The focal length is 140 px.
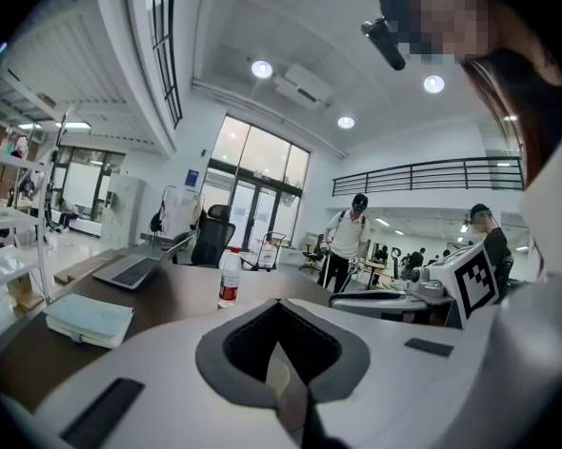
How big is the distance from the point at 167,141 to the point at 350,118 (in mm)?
5207

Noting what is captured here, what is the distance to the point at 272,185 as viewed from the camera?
4918 millimetres

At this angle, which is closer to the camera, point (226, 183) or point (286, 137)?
point (226, 183)

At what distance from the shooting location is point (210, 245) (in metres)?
1.383

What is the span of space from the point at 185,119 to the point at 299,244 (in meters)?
5.533

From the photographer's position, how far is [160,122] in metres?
1.951

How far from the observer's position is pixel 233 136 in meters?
4.238

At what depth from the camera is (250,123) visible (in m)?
4.431

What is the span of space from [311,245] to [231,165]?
12.107 feet

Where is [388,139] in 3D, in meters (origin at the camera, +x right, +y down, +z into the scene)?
(3.722, -2.980, 3.947)

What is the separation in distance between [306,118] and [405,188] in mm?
4089

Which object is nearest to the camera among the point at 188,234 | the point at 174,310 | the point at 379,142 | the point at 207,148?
the point at 174,310

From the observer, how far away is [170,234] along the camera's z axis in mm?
3033

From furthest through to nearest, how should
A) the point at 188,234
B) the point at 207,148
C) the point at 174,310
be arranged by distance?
1. the point at 207,148
2. the point at 188,234
3. the point at 174,310

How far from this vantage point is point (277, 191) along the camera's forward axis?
5.057 metres

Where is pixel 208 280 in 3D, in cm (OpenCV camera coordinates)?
(-35.0, 26.8, 61.9)

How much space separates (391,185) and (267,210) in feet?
13.433

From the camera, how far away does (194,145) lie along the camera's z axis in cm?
345.8

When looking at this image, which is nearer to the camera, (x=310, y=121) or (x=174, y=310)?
(x=174, y=310)

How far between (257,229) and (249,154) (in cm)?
256.3

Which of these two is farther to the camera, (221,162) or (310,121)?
(310,121)

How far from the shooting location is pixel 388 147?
392.7cm

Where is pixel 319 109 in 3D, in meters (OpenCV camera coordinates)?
(1.410, -4.161, 4.362)
